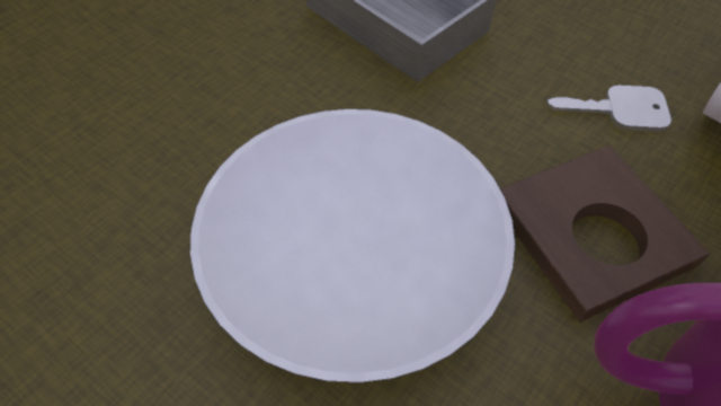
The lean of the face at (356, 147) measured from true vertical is 48 deg.
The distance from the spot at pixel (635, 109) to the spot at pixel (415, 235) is 14 cm.
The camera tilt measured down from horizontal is 54 deg.
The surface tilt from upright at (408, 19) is 90 deg.
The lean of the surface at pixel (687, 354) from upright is 0 deg.
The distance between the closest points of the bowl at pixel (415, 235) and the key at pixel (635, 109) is 7 cm.
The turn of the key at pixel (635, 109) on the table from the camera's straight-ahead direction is 87 deg.
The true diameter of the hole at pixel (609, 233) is 3 cm.
